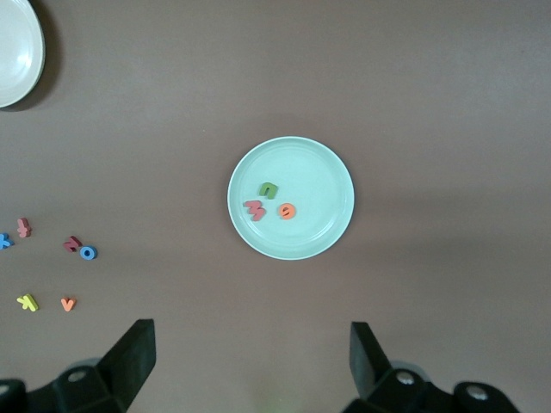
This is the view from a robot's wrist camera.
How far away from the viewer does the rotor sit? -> I can't find the rotor in this picture.
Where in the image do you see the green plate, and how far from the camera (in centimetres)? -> 321,194, 53.8 cm
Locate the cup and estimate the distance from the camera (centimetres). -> I don't see the cup anywhere in the frame.
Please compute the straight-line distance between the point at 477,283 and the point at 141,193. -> Just about 59.0 cm.
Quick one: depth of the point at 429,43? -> Somewhere near 48.7 cm.
